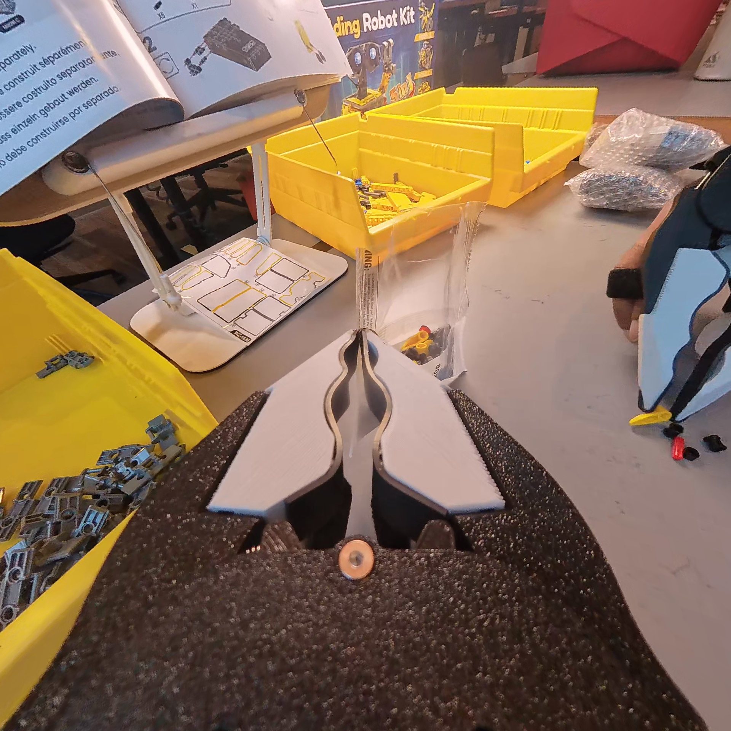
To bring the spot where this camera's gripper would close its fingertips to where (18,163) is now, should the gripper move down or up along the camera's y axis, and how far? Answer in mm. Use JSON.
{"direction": "up", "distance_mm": 87}

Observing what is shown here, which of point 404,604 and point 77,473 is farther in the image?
point 77,473

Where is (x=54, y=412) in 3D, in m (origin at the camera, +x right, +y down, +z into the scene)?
(-0.269, 0.041, 0.266)

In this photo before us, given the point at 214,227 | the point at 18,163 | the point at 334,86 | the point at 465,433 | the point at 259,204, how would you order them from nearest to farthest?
1. the point at 465,433
2. the point at 18,163
3. the point at 259,204
4. the point at 334,86
5. the point at 214,227

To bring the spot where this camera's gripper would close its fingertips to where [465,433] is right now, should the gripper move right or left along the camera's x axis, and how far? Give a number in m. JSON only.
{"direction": "right", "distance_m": 0.027}

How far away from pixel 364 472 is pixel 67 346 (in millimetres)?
333

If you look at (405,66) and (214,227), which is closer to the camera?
(405,66)

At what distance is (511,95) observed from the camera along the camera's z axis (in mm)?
523

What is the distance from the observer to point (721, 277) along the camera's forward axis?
0.576ft

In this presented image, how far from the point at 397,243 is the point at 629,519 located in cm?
19.7

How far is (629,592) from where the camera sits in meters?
0.15

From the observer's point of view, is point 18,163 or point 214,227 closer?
point 18,163

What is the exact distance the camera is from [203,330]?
0.32 meters

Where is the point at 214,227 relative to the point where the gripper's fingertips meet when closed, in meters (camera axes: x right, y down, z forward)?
(-1.039, -0.931, 1.953)

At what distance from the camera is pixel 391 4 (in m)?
0.47

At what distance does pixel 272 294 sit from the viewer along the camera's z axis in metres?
0.34

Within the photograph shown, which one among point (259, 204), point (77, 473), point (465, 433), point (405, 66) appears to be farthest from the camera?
point (405, 66)

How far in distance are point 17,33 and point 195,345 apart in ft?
0.69

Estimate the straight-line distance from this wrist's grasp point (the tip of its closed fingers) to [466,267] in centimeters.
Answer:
6.7

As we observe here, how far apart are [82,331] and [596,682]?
0.33 m

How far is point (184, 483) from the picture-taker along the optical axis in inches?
2.70

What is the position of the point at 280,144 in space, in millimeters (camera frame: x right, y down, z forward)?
(-132, -342, 474)

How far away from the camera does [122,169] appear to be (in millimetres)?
193

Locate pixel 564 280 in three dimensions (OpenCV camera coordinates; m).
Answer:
(0.208, -0.089, 0.321)

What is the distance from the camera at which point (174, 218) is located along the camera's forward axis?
7.631ft

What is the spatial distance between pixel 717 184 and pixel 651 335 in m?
0.09

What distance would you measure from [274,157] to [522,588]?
0.48 m
